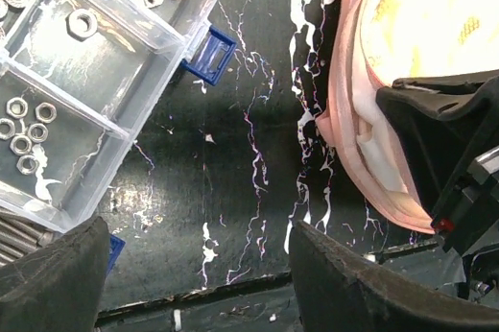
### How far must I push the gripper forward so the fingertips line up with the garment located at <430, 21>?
approx. 15.8 cm

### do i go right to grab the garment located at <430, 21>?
yes

